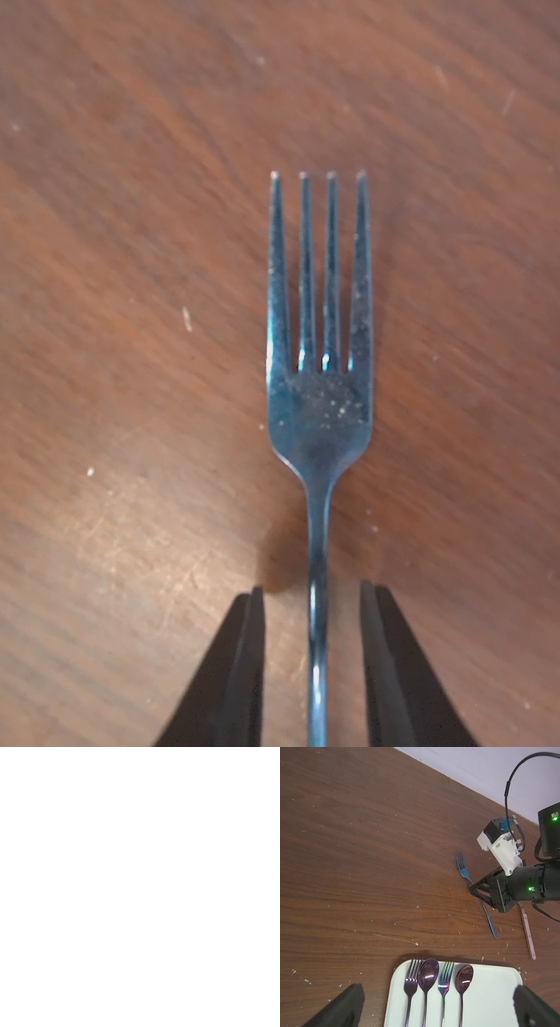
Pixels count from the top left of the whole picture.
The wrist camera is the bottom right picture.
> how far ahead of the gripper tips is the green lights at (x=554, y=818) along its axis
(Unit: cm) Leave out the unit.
16.9
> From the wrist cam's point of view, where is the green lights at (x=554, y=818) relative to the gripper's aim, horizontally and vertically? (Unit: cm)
right: 15.9; up: 7.9
